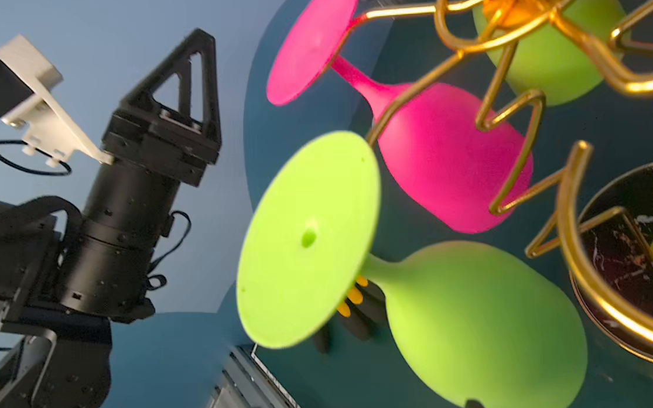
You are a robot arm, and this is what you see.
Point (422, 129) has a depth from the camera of 24.9 cm.
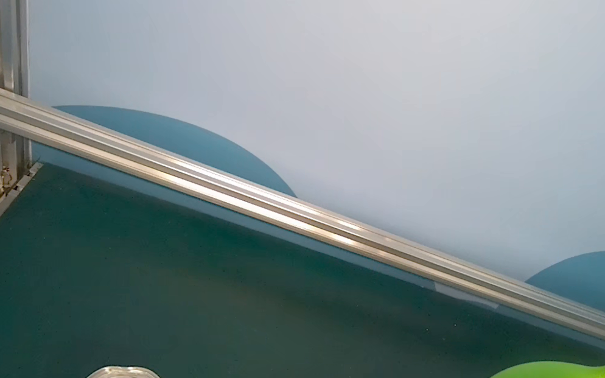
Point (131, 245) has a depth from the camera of 47.7 cm.
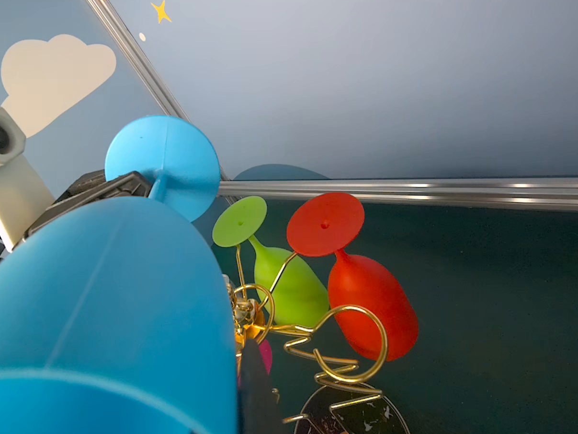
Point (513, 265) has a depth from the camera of 55.1 cm.
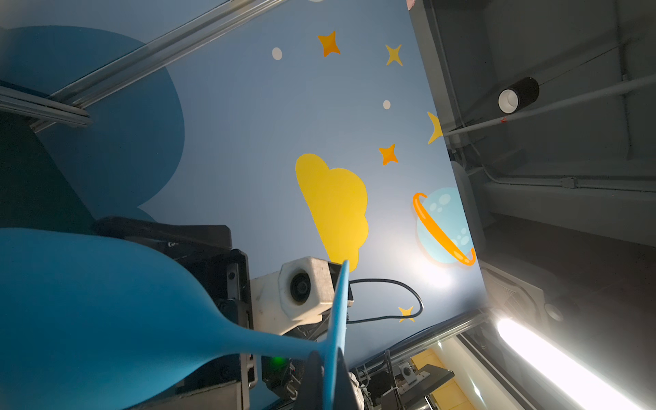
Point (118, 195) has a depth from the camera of 61.4 cm.
